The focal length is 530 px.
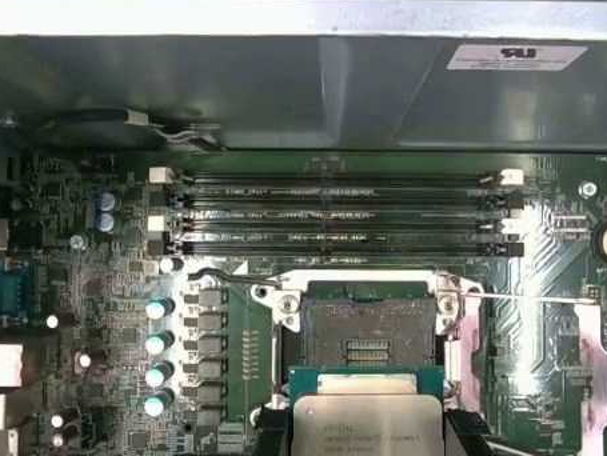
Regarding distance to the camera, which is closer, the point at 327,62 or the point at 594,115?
the point at 327,62

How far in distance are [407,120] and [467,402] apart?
0.396 feet

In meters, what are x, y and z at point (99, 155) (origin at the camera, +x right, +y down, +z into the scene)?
(-0.092, -0.033, 0.244)

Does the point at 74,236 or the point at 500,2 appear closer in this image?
the point at 500,2

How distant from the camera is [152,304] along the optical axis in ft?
0.76

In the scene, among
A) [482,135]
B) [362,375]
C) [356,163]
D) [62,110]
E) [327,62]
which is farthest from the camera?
[356,163]

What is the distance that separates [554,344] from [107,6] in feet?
0.73

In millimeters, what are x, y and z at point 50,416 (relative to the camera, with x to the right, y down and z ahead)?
(-112, 84, 240)

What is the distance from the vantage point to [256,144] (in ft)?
0.78

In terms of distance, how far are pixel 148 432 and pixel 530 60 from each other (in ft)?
0.70

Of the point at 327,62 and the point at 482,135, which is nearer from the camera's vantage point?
the point at 327,62

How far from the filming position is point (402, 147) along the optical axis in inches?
9.22

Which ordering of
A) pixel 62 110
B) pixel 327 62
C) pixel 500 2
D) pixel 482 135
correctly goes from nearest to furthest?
pixel 500 2 < pixel 327 62 < pixel 62 110 < pixel 482 135

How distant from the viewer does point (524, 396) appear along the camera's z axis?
230 mm

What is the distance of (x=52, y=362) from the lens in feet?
0.79

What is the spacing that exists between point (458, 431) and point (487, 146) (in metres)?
0.14

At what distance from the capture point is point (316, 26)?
0.294ft

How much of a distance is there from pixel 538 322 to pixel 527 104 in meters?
0.11

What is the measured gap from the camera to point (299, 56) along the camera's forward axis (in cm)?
12.9

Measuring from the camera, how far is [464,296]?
22.2 cm

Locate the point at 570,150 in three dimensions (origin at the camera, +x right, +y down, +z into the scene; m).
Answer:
(0.120, -0.035, 0.230)

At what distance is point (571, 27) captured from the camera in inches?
3.44

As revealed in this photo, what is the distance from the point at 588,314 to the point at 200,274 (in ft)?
0.58
